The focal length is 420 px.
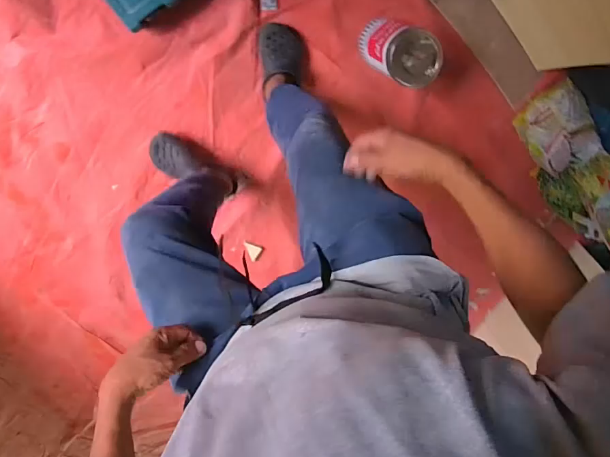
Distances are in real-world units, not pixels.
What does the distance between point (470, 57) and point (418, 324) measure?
1.129 metres

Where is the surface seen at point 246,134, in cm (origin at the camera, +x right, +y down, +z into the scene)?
(-16.9, -27.1, 119.0)

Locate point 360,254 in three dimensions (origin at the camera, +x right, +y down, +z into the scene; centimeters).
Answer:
(6.9, 3.3, 52.0)

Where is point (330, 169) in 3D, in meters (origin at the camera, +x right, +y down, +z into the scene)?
(0.039, -0.090, 0.634)

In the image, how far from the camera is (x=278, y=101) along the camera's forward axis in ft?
3.199

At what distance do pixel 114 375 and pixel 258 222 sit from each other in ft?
3.206

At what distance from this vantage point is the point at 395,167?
1.702 ft

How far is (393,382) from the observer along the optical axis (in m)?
0.251

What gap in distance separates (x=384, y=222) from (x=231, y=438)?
0.357 m

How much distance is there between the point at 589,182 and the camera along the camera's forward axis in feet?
3.789

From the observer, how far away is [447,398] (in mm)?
225

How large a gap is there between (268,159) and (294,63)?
0.307 metres

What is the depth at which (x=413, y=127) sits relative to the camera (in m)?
1.349

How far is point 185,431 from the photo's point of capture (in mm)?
306

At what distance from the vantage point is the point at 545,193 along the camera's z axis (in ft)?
5.055

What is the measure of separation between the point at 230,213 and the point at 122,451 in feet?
3.183

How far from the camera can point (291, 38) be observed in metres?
1.051

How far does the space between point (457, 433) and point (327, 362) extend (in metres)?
0.119
